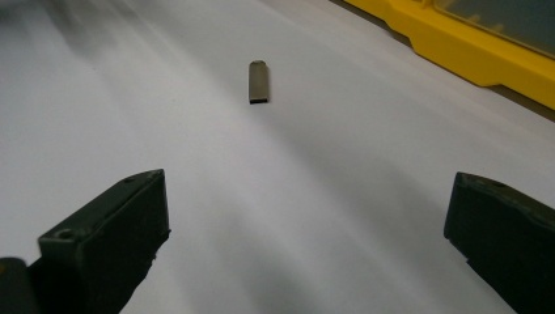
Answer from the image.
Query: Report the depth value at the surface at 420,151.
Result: Approx. 15.7 centimetres.
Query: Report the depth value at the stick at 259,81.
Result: Approx. 19.3 centimetres.
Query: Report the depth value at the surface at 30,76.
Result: Approx. 22.4 centimetres.
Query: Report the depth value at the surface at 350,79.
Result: Approx. 19.2 centimetres.
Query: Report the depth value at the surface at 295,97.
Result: Approx. 18.7 centimetres.
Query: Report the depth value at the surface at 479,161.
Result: Approx. 15.1 centimetres.
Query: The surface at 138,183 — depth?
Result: Approx. 7.2 centimetres.
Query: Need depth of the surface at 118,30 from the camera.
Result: Approx. 24.9 centimetres.
